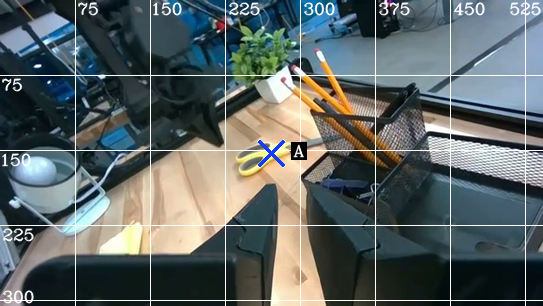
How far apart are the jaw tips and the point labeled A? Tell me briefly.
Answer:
My estimate: 35.9 cm.
